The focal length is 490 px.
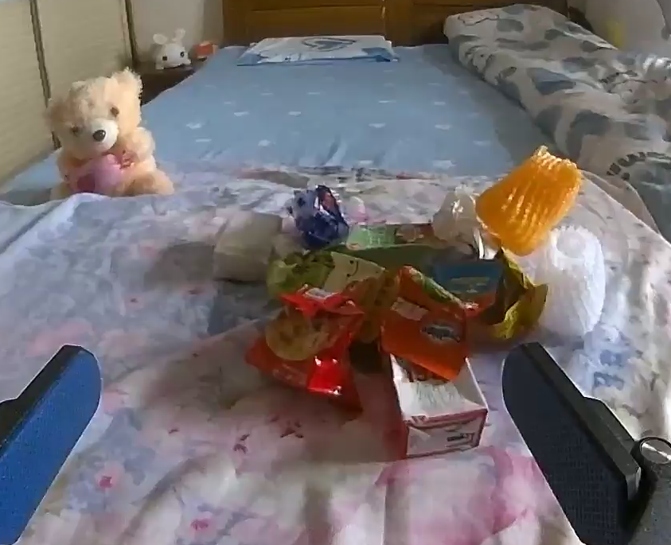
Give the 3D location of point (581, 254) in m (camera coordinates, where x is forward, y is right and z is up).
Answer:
(0.333, 0.182, 0.008)

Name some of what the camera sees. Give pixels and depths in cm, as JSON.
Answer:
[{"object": "bed", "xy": [320, 129], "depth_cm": 108.8}]

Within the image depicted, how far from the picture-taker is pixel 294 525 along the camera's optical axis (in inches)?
8.88

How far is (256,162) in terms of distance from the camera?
0.913 metres

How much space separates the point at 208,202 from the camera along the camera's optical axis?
574 mm

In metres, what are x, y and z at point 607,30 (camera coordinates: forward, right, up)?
(1.752, 1.244, 1.018)

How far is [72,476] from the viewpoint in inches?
9.56

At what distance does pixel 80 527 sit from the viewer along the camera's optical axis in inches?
8.38

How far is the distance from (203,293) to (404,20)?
221.2cm

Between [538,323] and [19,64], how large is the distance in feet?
6.633

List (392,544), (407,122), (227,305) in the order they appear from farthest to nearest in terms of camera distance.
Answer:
(407,122)
(227,305)
(392,544)

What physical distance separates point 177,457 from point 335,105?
1161 mm

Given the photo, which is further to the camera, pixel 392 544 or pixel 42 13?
pixel 42 13

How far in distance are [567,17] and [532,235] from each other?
7.201 ft

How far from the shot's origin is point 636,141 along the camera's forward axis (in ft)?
2.036

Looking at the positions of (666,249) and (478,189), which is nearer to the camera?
(666,249)

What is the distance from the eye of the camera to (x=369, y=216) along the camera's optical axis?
521mm

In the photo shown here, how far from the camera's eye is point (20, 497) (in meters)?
0.068
